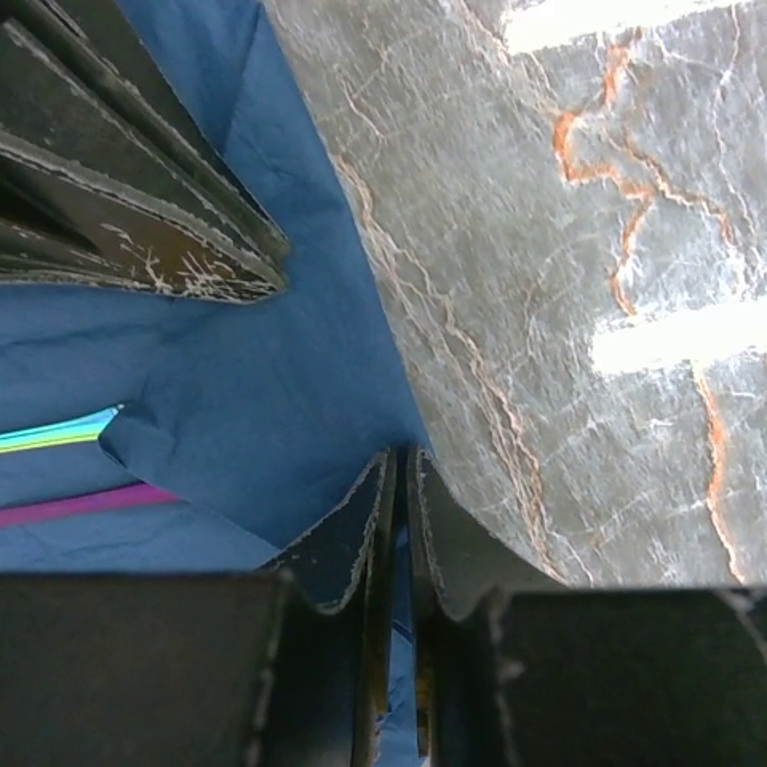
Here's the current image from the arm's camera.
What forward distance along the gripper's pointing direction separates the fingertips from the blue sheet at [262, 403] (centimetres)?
1.2cm.
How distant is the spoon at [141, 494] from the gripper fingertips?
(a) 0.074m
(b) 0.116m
(a) 0.074m
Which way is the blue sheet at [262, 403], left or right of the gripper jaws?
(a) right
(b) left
(b) left
